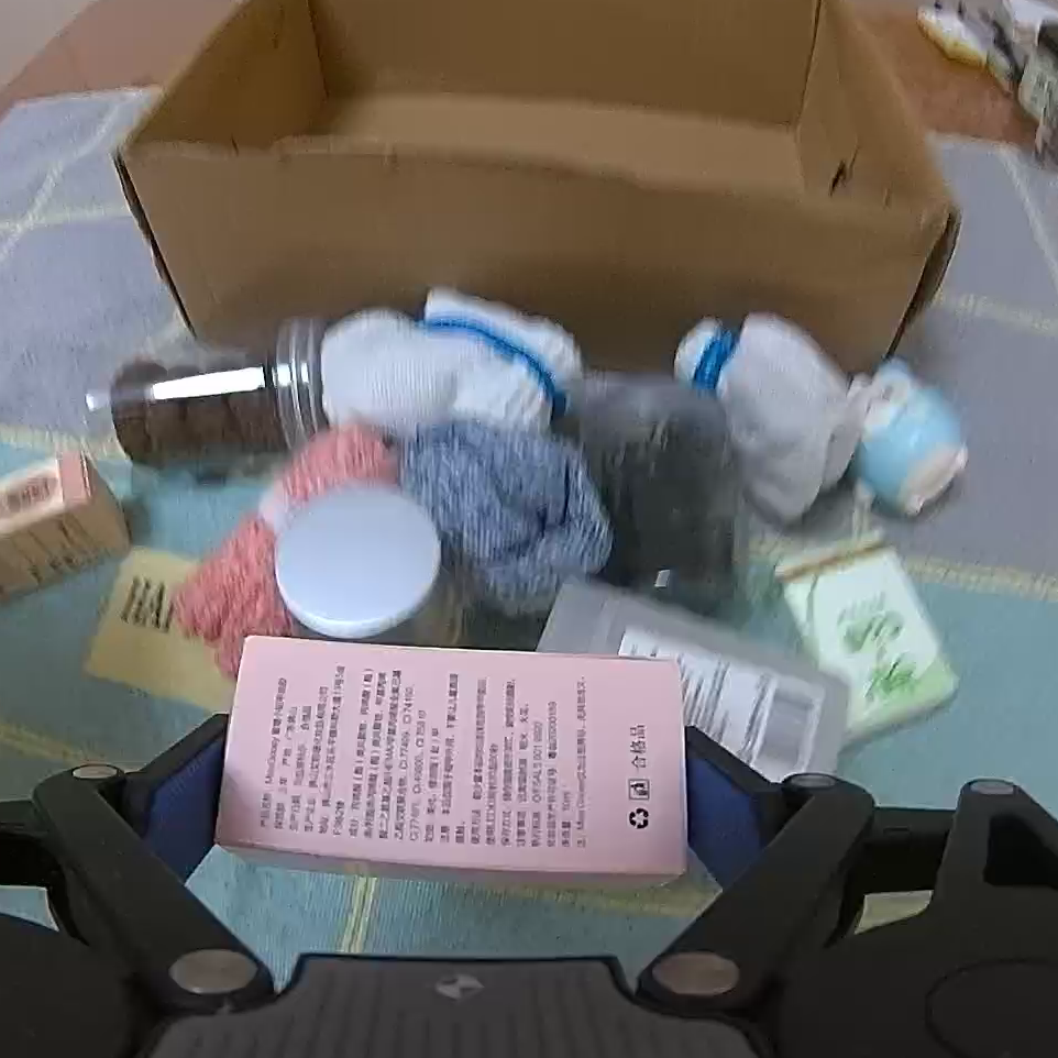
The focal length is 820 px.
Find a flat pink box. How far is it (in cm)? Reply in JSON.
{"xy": [452, 736], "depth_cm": 11.8}
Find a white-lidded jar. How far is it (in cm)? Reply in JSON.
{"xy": [360, 561], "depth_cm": 18.6}
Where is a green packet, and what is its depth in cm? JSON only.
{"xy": [869, 650], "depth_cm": 23.6}
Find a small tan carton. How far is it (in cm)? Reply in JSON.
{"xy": [35, 528], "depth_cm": 26.4}
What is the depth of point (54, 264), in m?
0.383
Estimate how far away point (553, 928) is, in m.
0.223
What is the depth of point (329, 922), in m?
0.227
